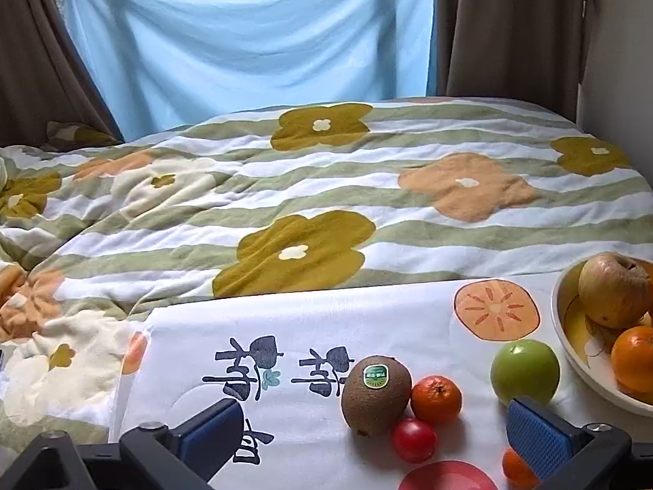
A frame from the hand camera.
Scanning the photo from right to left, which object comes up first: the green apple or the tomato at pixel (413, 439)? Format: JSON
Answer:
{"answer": "the green apple"}
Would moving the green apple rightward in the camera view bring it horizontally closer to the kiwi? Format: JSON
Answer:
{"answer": "no"}
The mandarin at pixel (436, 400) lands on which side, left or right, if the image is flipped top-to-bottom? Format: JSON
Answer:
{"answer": "right"}
